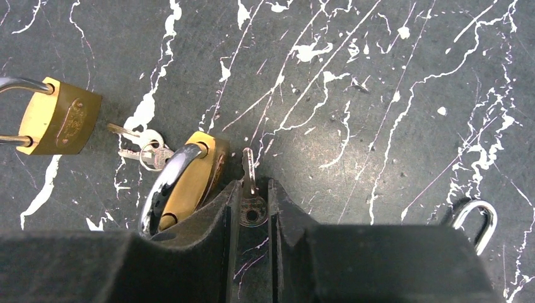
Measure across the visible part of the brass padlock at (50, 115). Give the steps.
Real span ≈ 3.7 cm
Edges: (50, 77), (50, 154)
Span in pixels = 154 - 77 = 77 px
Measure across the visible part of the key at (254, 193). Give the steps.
Real span ≈ 3.8 cm
Edges: (254, 159), (254, 226)
Span in pixels = 226 - 159 = 67 px
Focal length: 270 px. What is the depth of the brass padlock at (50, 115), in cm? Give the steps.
Depth = focal length · real span / span in pixels = 270 · 3.7 / 77 = 13.0 cm
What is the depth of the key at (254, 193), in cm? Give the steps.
Depth = focal length · real span / span in pixels = 270 · 3.8 / 67 = 15.3 cm
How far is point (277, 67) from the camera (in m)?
0.152
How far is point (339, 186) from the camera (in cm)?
15.3
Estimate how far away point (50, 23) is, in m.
0.153
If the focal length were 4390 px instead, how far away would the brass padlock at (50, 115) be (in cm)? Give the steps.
Depth = focal length · real span / span in pixels = 4390 · 3.7 / 77 = 210.9 cm
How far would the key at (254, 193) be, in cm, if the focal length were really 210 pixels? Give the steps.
Depth = focal length · real span / span in pixels = 210 · 3.8 / 67 = 11.9 cm
